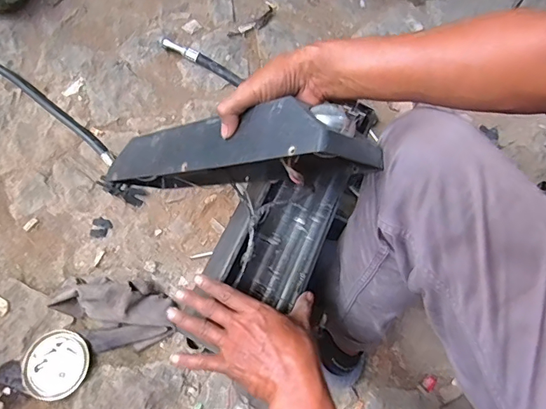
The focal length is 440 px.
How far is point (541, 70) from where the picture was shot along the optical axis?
0.35 m

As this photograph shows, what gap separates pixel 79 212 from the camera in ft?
2.84

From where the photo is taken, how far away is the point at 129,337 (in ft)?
2.57

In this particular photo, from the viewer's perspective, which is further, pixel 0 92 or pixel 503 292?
pixel 0 92

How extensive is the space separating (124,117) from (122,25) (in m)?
0.26

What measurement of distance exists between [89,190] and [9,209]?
15.2 cm

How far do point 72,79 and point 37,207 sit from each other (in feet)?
1.00

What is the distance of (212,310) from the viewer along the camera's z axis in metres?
0.51

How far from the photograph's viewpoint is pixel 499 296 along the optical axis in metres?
0.40

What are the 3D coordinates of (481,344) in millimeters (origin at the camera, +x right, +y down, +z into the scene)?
(188, 125, 417)

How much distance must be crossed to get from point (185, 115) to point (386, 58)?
615mm

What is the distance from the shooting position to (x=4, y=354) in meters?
0.77

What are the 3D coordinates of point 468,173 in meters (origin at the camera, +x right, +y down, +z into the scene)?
(0.171, -0.028, 0.393)

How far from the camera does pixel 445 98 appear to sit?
404mm

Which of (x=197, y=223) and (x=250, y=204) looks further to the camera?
(x=197, y=223)

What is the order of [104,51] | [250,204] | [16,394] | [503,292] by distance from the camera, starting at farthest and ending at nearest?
[104,51] > [16,394] > [250,204] > [503,292]

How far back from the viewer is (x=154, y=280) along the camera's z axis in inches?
32.75

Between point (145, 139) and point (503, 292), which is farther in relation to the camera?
point (145, 139)

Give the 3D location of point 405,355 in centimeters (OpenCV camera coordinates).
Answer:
(23.3, 26.4, 81.4)

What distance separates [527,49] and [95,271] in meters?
0.76

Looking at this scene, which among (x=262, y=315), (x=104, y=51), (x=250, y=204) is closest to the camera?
(x=262, y=315)

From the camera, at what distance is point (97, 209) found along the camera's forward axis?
34.25 inches

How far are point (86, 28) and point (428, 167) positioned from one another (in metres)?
0.93
